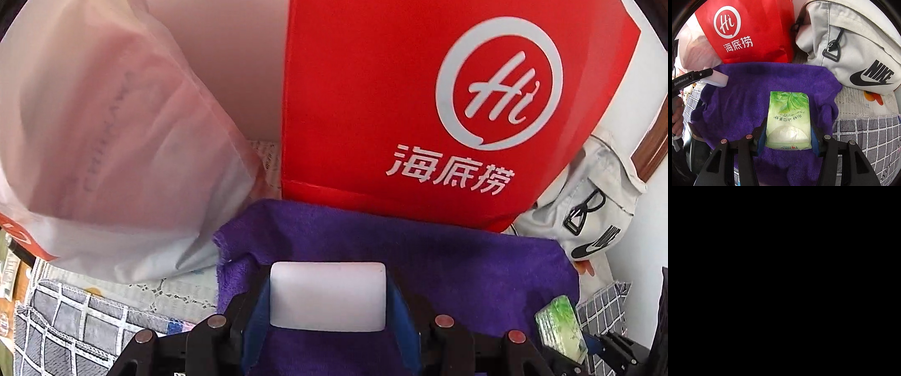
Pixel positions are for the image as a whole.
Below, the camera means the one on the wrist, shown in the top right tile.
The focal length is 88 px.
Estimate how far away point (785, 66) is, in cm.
17.0
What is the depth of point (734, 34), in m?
0.123
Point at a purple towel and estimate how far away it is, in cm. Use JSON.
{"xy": [743, 100], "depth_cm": 17.6}
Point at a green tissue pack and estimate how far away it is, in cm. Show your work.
Location: (788, 119)
Endpoints: (767, 120), (810, 122)
Span in the image = √((810 - 767)² + (122 - 120)²) = 43 px
True span ≈ 4.8 cm
Distance = focal length × true span / span in the image = 88 × 4.8 / 43 = 9.8 cm
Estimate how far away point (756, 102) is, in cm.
17.1
